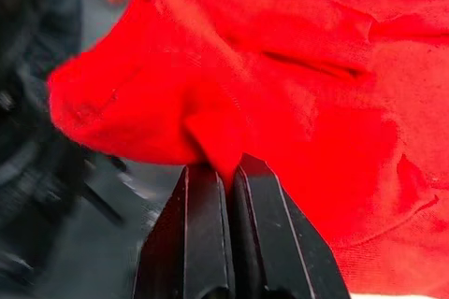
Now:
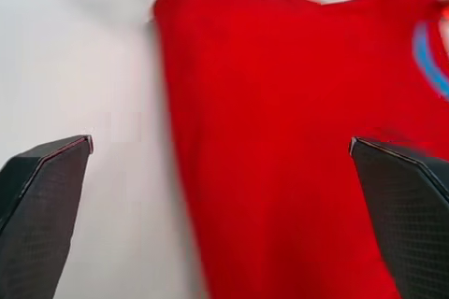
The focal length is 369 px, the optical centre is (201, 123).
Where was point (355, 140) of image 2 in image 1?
on the gripper
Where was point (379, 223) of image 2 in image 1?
on the gripper
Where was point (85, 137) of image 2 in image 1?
on the gripper
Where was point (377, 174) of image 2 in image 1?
on the gripper
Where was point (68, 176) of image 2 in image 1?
on the gripper
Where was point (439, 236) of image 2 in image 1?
on the gripper
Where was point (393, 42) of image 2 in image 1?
out of view
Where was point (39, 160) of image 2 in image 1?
on the gripper
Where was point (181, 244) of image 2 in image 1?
out of view
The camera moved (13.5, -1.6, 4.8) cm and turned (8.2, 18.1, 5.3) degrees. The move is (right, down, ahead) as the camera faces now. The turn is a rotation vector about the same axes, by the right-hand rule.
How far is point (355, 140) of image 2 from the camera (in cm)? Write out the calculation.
In image 1: it moves with the camera, so can't triangulate
Estimated depth ≈ 10.1 cm
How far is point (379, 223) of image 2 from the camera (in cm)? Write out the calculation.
In image 1: it moves with the camera, so can't triangulate
Estimated depth ≈ 8.7 cm
